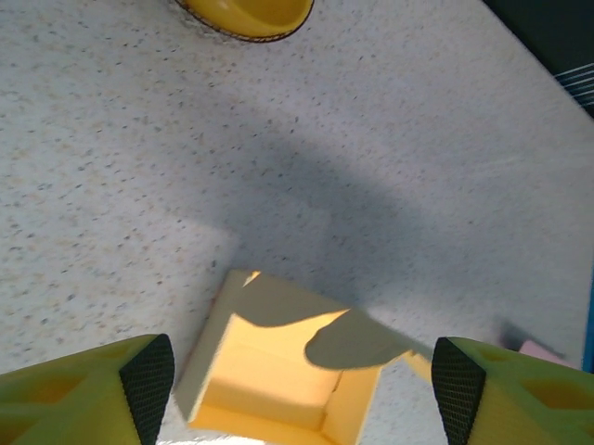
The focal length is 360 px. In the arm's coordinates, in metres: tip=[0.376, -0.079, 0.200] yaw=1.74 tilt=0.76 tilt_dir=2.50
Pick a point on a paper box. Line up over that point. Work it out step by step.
Paper box: at (285, 362)
Where the gripper would land: (150, 276)
Gap right in the picture ≈ 0.109 m
Gap up in the picture ≈ -0.081 m
Picture right, in the arm's axes = (cos(yaw), sin(yaw)) = (cos(1.74), sin(1.74)) = (-0.168, 0.986)
Picture up, in the arm's axes = (-sin(yaw), cos(yaw)) = (-0.986, -0.168)
Move = gap right × picture right + gap up × picture up = 0.109 × (-0.168, 0.986) + (-0.081) × (-0.986, -0.168) = (0.062, 0.121) m
Target = tip + move = (0.376, -0.079) + (0.062, 0.121) = (0.438, 0.042) m
Distance to move = √(0.062² + 0.121²) = 0.136 m
Lined up before the move (within 0.02 m)? 0.136 ≥ 0.02, so no
